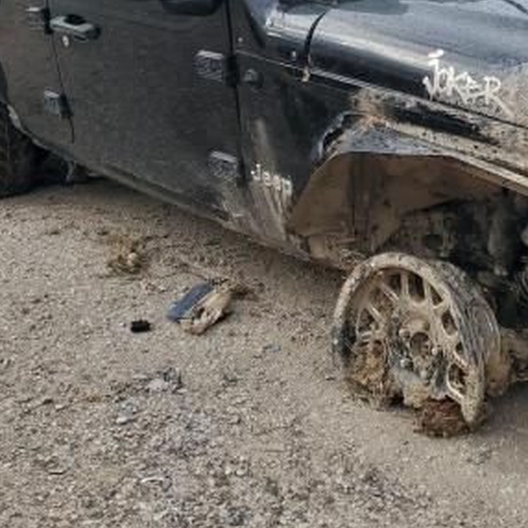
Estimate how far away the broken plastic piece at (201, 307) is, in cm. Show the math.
Edges: (180, 328), (232, 282)
Physical size ≈ 27.9 cm
Size in pixels = √((232 - 180)² + (328 - 282)²) = 69 px
Focal length ≈ 1090 px
Distance from the camera = focal length · physical size / size in pixels = 1090 · 27.9 / 69 = 440.7 cm
